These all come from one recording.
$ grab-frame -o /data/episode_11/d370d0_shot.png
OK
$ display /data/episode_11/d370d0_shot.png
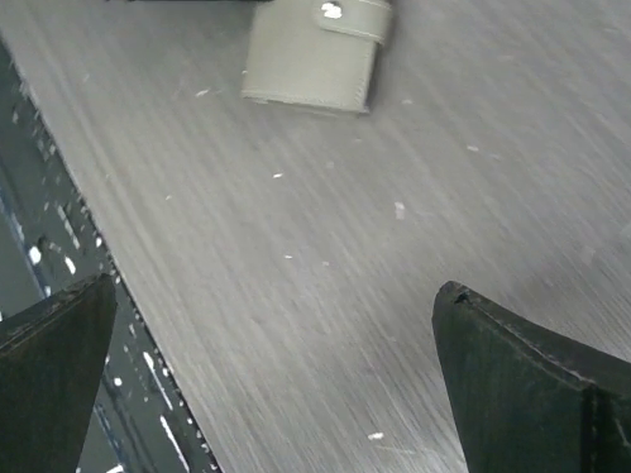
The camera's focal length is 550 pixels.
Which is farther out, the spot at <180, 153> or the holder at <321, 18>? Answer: spot at <180, 153>
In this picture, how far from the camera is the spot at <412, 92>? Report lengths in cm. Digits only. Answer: 30.7
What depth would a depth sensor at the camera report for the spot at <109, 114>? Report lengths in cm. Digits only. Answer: 37.3
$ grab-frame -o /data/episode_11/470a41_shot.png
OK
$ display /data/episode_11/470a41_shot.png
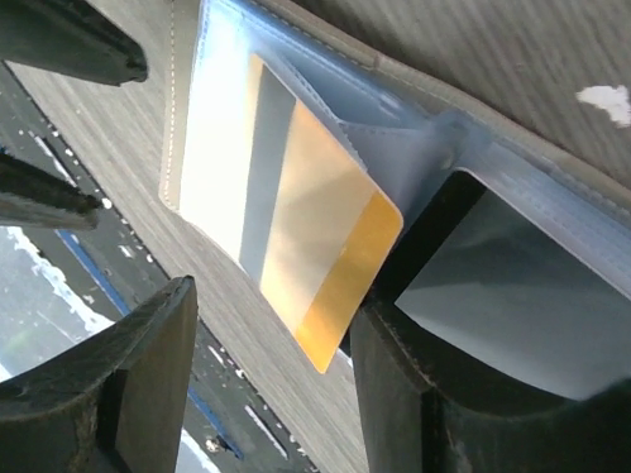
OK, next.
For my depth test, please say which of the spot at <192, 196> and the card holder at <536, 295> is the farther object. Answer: spot at <192, 196>
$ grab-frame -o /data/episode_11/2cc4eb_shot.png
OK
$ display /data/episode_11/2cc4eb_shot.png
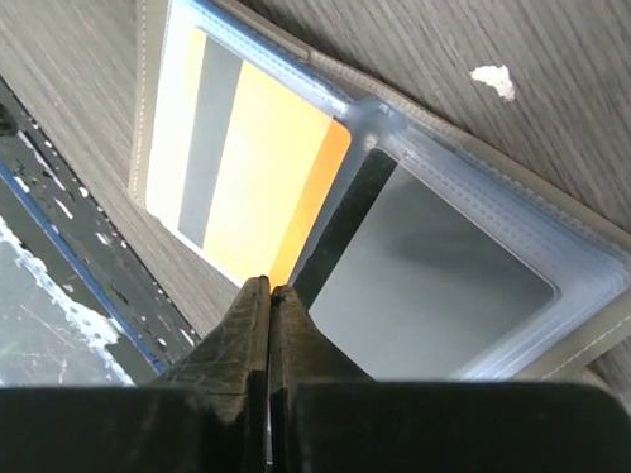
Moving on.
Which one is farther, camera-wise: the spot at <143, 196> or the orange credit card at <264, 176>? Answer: spot at <143, 196>
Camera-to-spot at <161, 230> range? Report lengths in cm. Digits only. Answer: 23.4
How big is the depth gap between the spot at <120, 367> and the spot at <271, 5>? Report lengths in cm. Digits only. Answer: 20.8
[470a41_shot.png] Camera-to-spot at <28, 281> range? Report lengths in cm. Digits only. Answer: 35.4
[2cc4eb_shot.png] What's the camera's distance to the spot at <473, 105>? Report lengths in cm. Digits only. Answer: 12.7
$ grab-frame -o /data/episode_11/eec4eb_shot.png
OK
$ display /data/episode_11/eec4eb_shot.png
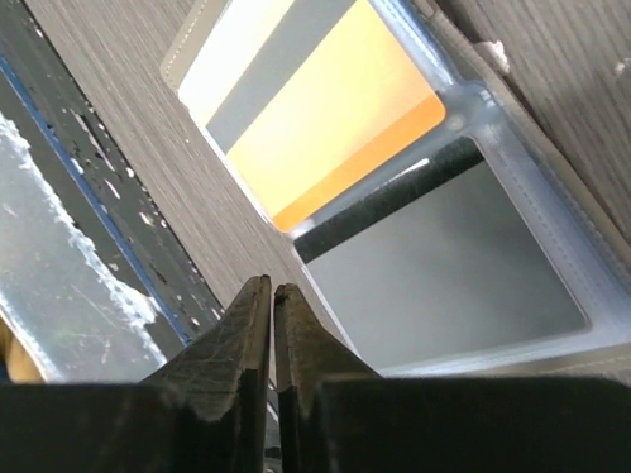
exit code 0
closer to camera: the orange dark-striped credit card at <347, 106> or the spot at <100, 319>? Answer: orange dark-striped credit card at <347, 106>
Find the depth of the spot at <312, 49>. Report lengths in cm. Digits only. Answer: 14.5
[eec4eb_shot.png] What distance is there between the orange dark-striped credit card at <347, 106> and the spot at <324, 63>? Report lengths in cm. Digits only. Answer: 1.3
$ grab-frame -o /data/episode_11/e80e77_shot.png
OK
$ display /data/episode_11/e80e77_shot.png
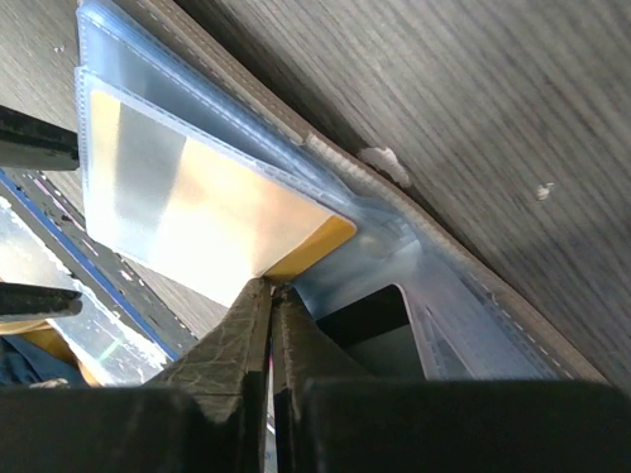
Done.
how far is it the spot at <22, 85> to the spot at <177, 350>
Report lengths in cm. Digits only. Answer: 17.6
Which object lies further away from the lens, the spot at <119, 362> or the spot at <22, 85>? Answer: spot at <119, 362>
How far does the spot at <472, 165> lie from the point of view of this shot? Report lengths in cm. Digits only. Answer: 8.4
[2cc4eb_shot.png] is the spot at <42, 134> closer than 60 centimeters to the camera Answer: Yes.
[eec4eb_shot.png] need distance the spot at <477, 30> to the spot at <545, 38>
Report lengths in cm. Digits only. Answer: 1.6
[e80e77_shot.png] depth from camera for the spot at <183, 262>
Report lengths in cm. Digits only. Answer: 14.8
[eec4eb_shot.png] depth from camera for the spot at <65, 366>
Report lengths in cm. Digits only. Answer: 60.5
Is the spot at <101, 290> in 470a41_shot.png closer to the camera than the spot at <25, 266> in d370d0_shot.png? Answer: Yes.
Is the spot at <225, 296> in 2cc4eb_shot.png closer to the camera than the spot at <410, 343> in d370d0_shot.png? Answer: Yes.
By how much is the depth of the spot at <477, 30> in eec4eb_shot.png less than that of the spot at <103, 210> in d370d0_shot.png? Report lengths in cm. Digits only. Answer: 24.1
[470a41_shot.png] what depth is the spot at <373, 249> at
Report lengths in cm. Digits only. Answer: 12.0
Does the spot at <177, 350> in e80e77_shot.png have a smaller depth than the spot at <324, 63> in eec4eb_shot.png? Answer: No.
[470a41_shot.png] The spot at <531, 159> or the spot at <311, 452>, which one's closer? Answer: spot at <531, 159>
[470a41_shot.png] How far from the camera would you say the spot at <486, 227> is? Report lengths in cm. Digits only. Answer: 13.0
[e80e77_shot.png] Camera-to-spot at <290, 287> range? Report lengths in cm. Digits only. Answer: 13.1
